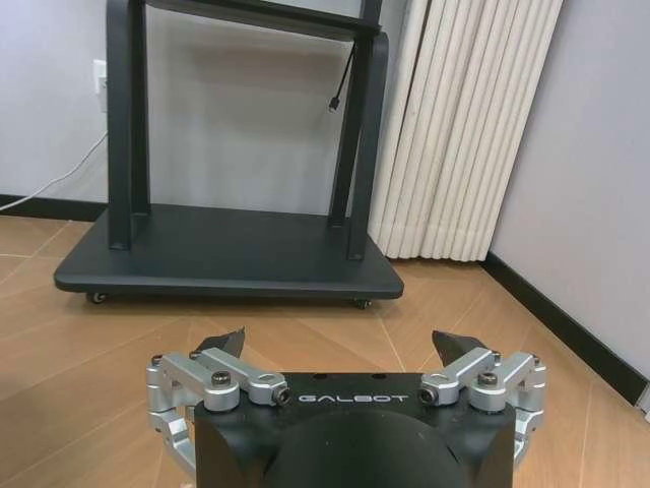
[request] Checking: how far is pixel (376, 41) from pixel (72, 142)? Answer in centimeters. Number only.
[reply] 82.7
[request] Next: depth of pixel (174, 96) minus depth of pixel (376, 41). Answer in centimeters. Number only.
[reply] 20.3
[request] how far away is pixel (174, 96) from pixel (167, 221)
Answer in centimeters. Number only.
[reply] 33.5
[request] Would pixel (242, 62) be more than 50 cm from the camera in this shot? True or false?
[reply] True.
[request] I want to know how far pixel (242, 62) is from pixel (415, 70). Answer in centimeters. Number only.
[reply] 44.5
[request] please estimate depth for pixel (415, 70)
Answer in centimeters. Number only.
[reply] 96.7
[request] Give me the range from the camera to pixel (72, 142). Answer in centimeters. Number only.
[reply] 105.8
